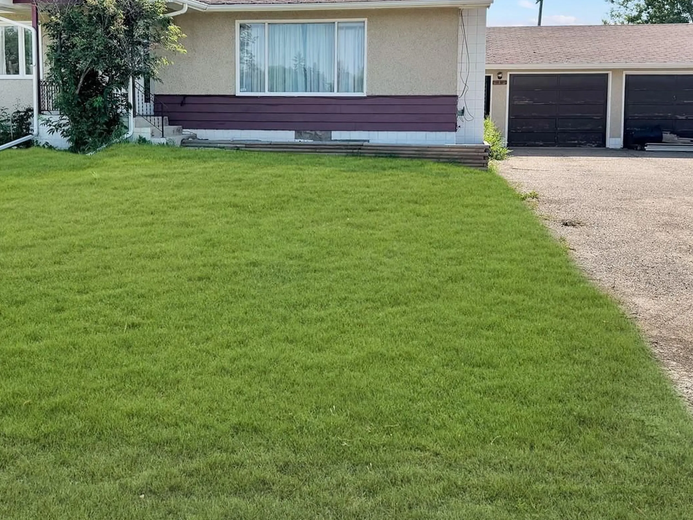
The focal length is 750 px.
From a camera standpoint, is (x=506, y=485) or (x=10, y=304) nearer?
(x=506, y=485)

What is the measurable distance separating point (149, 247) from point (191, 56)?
899 cm

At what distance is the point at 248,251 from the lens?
7.07 m

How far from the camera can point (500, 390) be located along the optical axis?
460cm

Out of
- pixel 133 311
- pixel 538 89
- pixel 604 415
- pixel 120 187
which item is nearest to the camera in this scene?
pixel 604 415

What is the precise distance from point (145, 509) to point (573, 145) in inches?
804

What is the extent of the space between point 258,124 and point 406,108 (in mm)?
2989

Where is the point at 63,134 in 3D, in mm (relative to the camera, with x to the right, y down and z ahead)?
(-5367, -2381, 13907)

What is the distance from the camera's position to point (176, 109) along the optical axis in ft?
49.8

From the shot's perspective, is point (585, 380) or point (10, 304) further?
point (10, 304)

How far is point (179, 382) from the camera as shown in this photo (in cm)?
458

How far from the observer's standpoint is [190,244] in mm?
7254

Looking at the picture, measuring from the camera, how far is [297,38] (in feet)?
48.7

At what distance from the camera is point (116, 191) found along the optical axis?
31.1 feet

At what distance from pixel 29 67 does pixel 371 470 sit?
587 inches

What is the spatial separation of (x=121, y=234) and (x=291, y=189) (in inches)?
108

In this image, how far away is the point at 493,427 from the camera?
419 centimetres

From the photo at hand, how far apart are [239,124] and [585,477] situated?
12.4m

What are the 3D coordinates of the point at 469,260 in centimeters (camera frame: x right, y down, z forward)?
(114, 0, 710)

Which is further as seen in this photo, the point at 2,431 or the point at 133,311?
the point at 133,311

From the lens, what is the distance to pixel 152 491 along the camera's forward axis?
3524mm

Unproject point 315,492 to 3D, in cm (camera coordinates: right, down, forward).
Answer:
(-15, 107, 355)

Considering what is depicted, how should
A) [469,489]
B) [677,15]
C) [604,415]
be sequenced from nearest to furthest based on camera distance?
[469,489], [604,415], [677,15]
